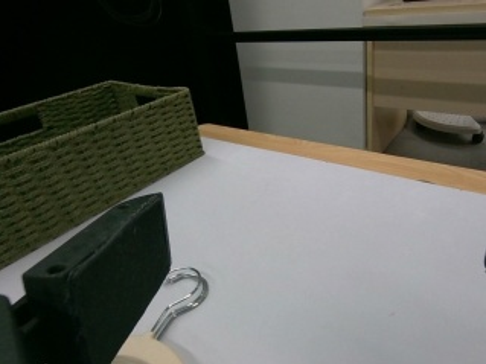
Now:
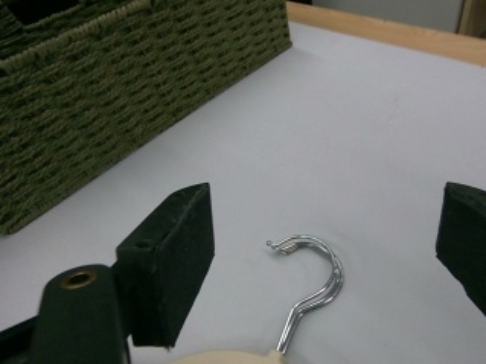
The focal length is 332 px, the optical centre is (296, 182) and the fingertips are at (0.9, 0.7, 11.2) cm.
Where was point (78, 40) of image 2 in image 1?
[39, 150]
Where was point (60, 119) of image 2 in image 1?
[16, 203]
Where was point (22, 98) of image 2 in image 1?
out of view
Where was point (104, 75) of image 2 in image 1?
[55, 173]
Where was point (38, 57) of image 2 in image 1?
[9, 161]
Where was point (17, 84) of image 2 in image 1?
out of view
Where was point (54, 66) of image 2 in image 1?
[19, 167]
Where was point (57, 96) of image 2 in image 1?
[17, 187]
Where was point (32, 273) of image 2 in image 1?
out of view
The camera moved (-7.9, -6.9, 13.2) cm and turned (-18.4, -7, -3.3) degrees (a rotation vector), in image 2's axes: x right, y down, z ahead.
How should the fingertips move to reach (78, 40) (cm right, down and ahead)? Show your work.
Match in image 1: (39, 150)
Lens distortion: small, but the point shifts too little to triangulate reliably
Depth ~ 26.2 cm
Right of the camera ~ -17.4 cm
Down from the camera ~ -11.3 cm
From the fingertips = (right, down, depth) - fingertips = (-17.4, -11.3, 26.2) - (0.9, 0.7, 11.2) = (-18.3, -12.0, 15.0) cm
Is that point where the fingertips would close? no
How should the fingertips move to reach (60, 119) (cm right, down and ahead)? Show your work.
Match in image 1: (16, 203)
Lens distortion: small
Corrected for the turn = (16, 203) rotated by (18.4, 7, 3.3) degrees = (73, 83)
Parallax in y = 83 - 119 = -36 px
Pixels from centre = 83 - 182 = -99 px
Depth = (focal length * move down - pixels from centre * move ahead) / parallax = (332 * (-6.9) - (-99) * 13.2) / (-36) = (-2290.8 - (-1306.8)) / (-36) = -984 / (-36) = 27.3 cm
Right of the camera ~ -19.7 cm
Down from the camera ~ -5.2 cm
From the fingertips = (right, down, depth) - fingertips = (-19.7, -5.2, 27.3) - (0.9, 0.7, 11.2) = (-20.6, -5.9, 16.1) cm
Is that point where the fingertips would close? no
